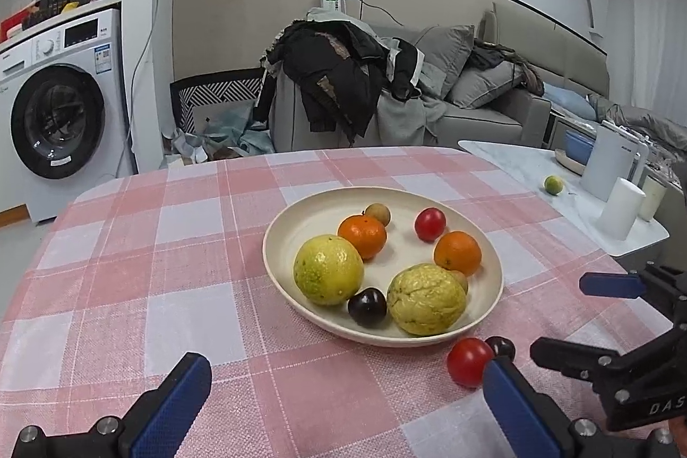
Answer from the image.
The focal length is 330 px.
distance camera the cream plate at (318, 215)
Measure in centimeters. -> 31
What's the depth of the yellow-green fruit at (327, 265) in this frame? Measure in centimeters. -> 21
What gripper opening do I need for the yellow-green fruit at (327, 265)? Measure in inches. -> 2
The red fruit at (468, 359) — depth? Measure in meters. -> 0.18
